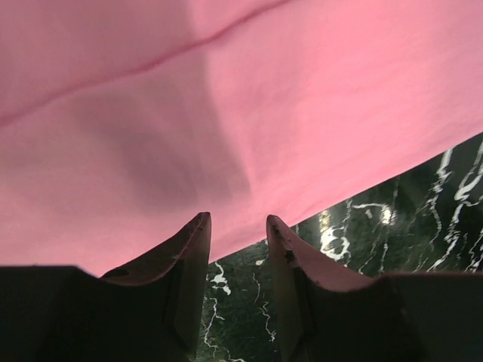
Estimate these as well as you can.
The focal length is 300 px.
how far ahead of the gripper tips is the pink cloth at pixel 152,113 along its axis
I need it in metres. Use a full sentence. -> The remaining forward travel before the fingers are even with the pink cloth at pixel 152,113 is 0.023 meters.
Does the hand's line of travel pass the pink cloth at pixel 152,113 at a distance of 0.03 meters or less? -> No
